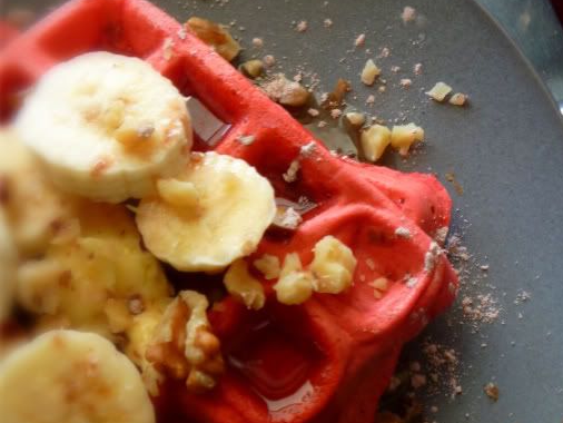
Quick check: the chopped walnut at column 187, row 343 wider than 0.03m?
no

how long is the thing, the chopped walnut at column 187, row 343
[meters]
0.019

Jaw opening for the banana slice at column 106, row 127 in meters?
0.032

